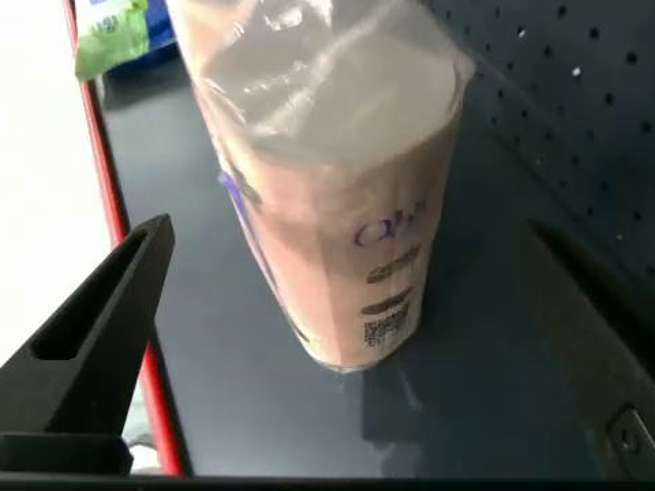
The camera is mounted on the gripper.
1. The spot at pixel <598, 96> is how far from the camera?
Approximately 24.5cm
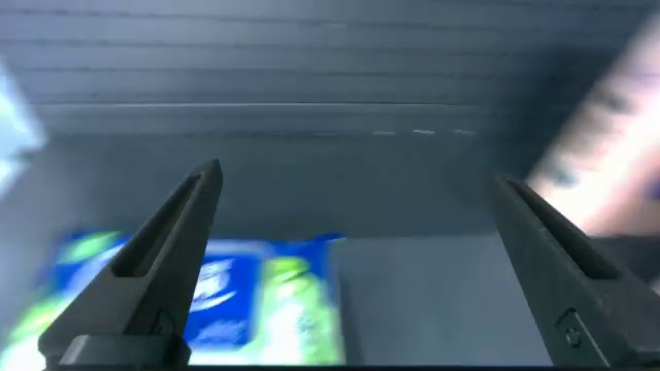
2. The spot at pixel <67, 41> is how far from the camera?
Approximately 32.8cm
